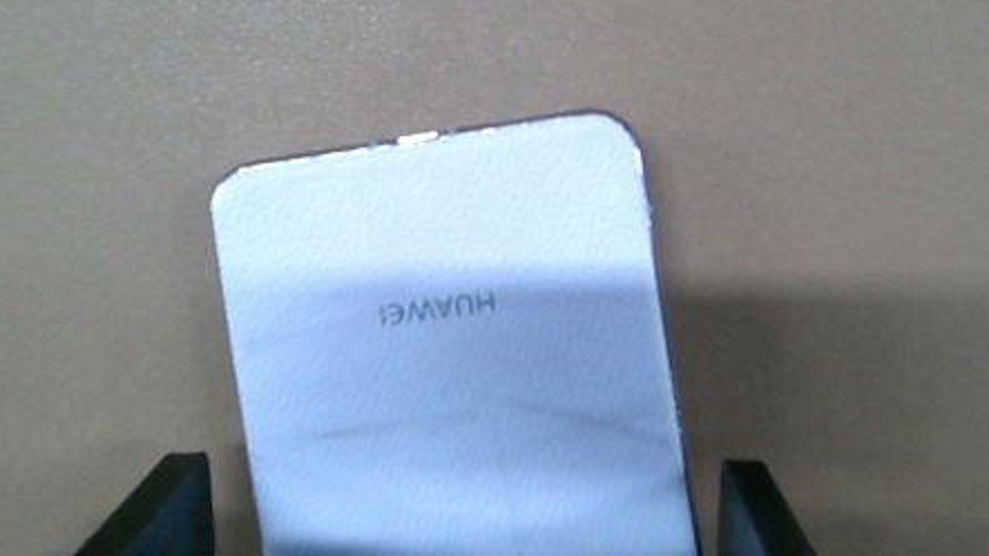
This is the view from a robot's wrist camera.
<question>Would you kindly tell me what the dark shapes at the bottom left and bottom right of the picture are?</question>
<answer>The gripper's fingers</answer>
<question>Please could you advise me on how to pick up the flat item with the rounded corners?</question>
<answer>Grip it gently by its two long side edges, without squeezing too hard, and lift it slowly.</answer>
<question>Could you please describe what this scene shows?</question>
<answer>A pale, bluish-white object with rounded corners and a textured surface, which looks like the back of a phone or a phone case, lies on a plain brownish surface. The word HUAWEI is printed on it and appears upside down. Two dark gripper fingers are visible at the bottom left and bottom right, and a shadow falls across part of the scene.</answer>
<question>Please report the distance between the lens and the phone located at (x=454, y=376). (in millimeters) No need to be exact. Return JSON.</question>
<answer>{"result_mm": 138}</answer>
